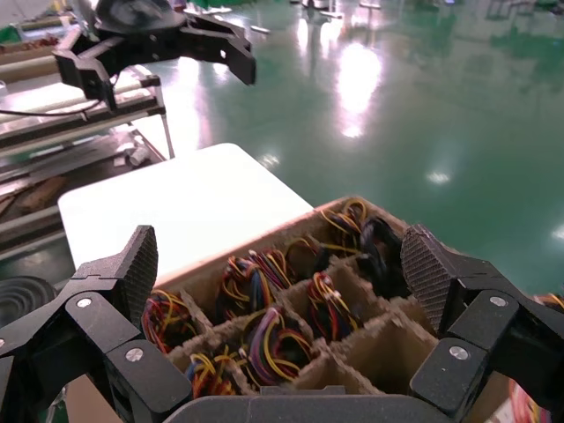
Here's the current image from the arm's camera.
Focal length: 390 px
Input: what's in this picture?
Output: a gripper is over a cardboard box split into compartments of bundled colorful wires, next to a white tabletop in a room with a shiny green floor.
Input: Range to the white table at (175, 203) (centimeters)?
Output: 101.2
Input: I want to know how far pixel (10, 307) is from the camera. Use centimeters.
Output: 96.2
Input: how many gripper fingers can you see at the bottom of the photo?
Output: two fingers
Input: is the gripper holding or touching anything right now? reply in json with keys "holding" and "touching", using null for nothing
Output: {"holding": null, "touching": null}
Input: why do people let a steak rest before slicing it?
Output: resting helps the meat hold on to its juices so less runs out when you cut it.
